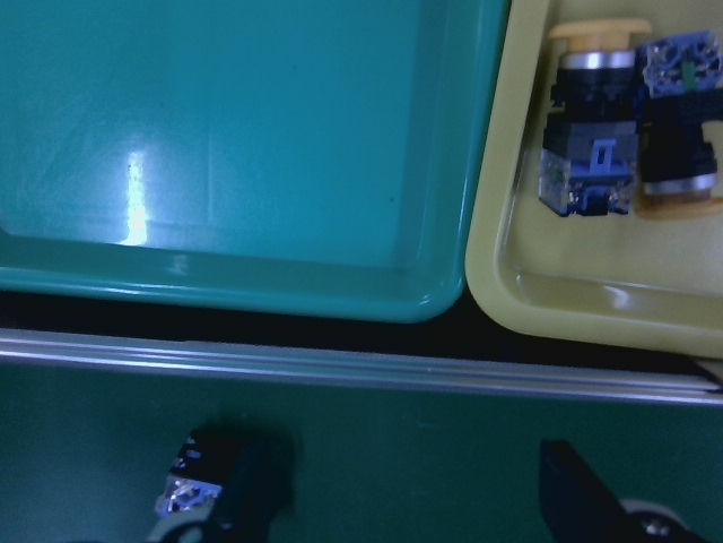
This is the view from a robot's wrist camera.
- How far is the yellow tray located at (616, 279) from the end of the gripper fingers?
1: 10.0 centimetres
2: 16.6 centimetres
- 2: 16.6 centimetres
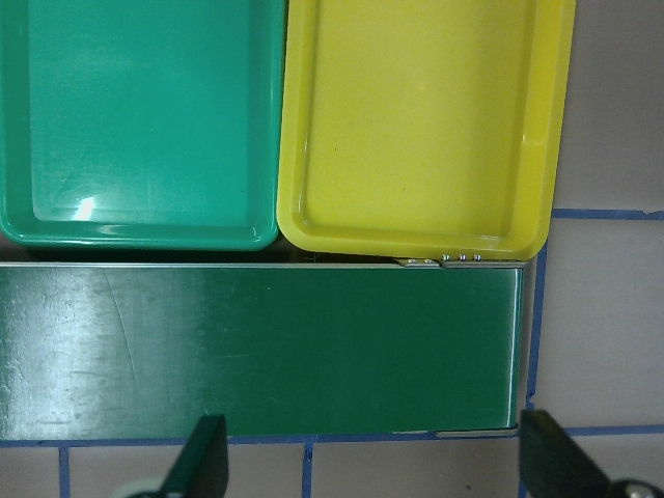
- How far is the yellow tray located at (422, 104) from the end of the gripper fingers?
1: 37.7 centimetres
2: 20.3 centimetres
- 1: 37.7 centimetres
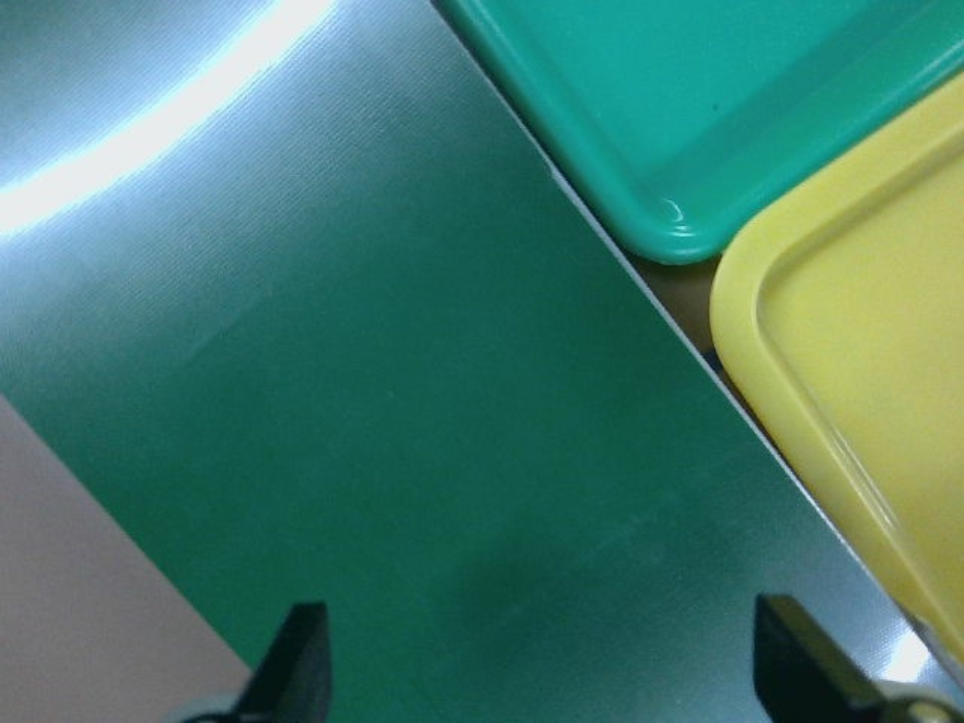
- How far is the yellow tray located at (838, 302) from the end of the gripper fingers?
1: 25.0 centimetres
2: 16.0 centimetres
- 2: 16.0 centimetres
